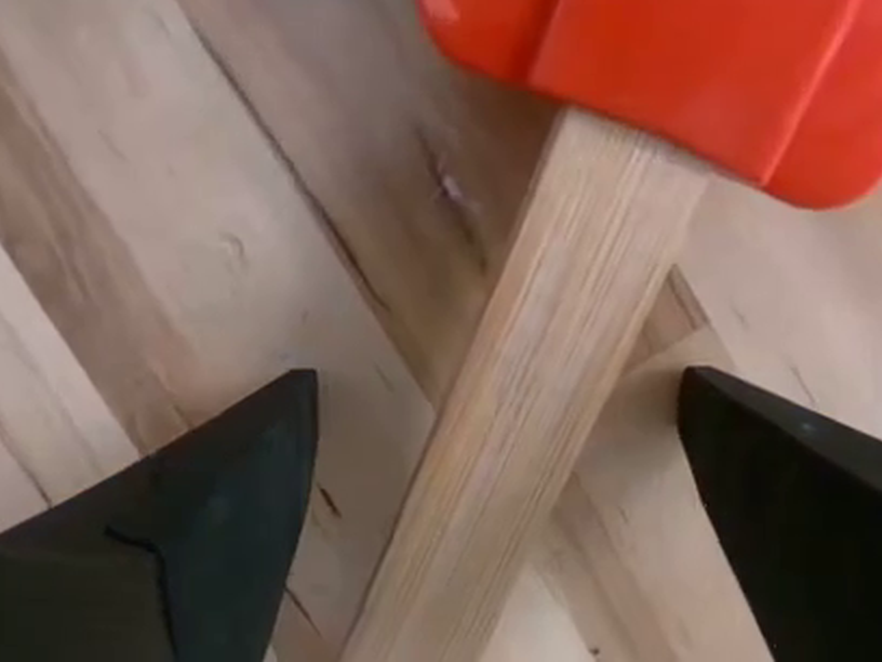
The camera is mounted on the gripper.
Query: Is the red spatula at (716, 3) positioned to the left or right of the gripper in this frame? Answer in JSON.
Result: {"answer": "right"}
